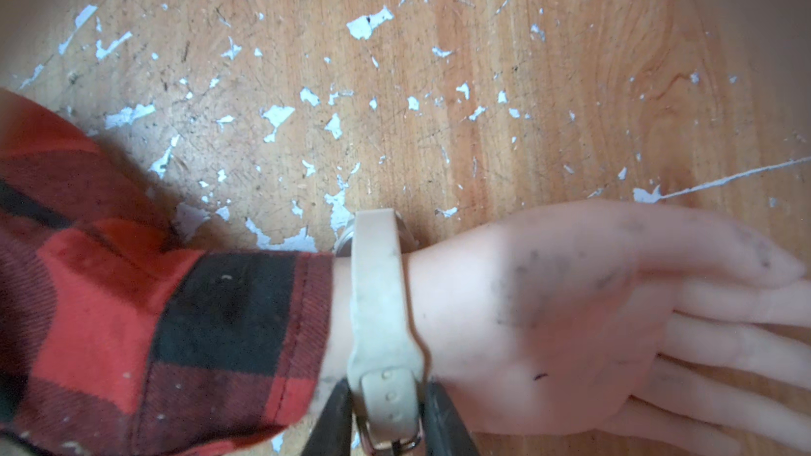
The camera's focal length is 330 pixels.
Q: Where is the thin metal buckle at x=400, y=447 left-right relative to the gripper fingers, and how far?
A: 3mm right to line up with the thin metal buckle at x=400, y=447.
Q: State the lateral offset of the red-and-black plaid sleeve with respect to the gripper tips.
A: Close to 66mm left.
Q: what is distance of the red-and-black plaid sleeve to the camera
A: Depth: 86mm.
